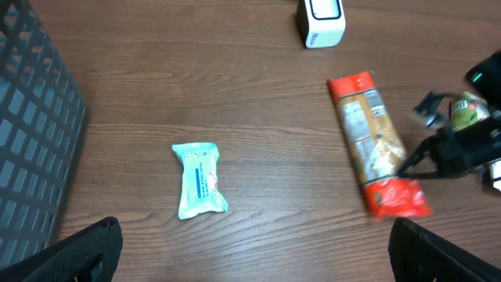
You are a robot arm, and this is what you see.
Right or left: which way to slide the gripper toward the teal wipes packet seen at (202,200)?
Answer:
Looks like left.
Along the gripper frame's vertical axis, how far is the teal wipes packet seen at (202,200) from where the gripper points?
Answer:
Shift 7.3 inches down.
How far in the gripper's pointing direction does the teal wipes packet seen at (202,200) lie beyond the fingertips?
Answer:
9.7 inches forward.
